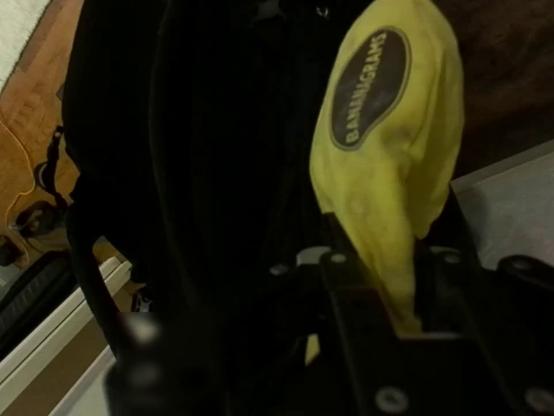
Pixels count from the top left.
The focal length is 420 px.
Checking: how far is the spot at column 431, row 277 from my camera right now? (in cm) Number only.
12.1
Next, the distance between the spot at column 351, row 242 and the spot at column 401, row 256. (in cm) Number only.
1.7
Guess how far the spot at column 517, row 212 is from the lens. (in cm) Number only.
37.4
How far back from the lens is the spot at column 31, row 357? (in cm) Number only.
195.2
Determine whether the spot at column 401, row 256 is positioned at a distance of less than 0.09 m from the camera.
No
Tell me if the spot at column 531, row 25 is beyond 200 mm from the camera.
Yes
